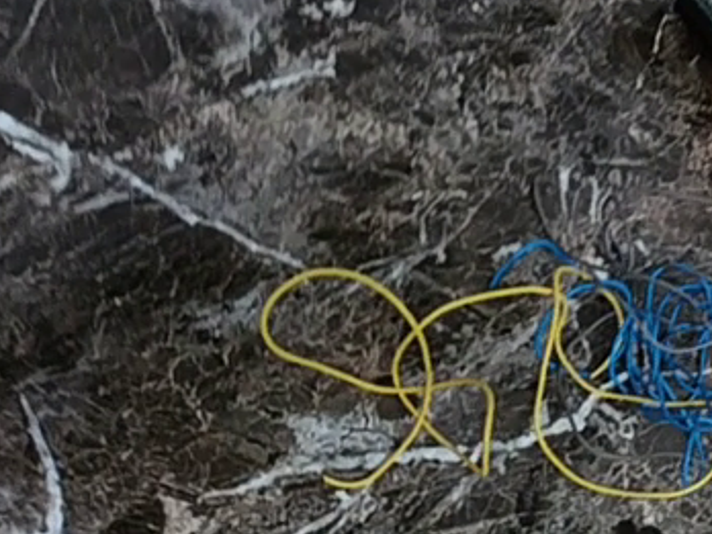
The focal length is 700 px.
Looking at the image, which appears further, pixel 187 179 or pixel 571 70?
pixel 571 70

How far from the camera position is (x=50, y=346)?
21.1cm

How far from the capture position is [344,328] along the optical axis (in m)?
0.247

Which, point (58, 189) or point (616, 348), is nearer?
point (58, 189)

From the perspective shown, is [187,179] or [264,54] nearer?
[187,179]

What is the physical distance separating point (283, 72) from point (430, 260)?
0.096 m

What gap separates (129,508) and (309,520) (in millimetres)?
57

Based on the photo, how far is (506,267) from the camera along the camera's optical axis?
0.887ft

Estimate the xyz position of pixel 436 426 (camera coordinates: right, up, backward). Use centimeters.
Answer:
(2.8, -5.7, -24.4)

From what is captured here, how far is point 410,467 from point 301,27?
0.601 ft

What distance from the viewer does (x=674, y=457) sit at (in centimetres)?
27.2

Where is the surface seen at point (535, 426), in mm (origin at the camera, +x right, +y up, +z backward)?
(67, -61, -256)

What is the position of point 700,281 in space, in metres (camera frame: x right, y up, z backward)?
(0.166, -0.009, -0.312)

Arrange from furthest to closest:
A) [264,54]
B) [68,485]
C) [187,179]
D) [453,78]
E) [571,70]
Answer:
[571,70], [453,78], [264,54], [187,179], [68,485]

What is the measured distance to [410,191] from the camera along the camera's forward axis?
0.276 meters

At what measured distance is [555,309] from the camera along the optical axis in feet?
0.910

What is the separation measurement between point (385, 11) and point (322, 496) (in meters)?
0.210

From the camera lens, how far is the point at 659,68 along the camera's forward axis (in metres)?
0.362

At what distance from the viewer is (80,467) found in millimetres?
202

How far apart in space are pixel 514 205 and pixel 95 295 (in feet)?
0.562

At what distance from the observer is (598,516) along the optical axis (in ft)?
0.823

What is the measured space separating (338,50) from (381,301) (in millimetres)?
112

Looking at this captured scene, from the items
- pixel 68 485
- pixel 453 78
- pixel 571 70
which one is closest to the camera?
pixel 68 485
